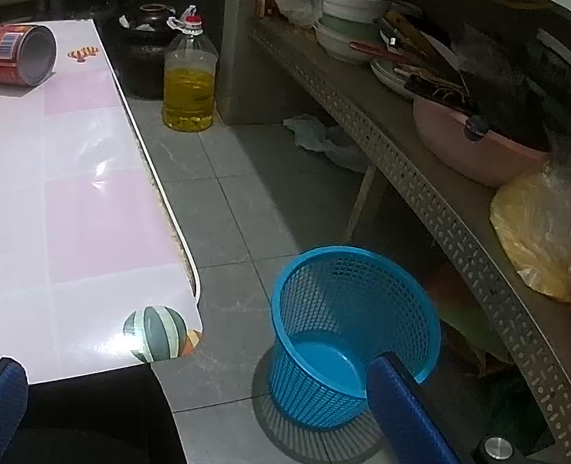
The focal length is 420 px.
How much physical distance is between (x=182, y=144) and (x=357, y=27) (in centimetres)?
61.7

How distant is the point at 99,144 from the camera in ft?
0.98

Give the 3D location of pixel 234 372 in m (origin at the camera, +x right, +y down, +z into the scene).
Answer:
(-0.083, 0.243, 0.694)

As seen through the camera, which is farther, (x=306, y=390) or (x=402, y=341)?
(x=402, y=341)

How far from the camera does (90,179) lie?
26.6 centimetres

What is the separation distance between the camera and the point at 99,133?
1.019 ft

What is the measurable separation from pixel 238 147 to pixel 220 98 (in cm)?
20.4

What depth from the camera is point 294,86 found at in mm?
1280

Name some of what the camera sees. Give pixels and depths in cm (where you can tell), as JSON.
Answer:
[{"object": "blue mesh bin", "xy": [351, 328]}, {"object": "oil bottle", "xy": [191, 83], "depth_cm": 115.2}]

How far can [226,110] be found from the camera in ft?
4.17

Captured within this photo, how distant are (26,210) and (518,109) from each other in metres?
0.68

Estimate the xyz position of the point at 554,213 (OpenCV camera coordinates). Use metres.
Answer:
(0.331, -0.024, 0.431)

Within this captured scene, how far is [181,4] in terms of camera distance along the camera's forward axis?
1.43 meters

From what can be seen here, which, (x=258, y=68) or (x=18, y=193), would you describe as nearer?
(x=18, y=193)

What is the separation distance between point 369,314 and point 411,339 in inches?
4.11

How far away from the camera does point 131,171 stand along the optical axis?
0.28 meters

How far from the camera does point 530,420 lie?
591 millimetres

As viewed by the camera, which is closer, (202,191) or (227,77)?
(202,191)
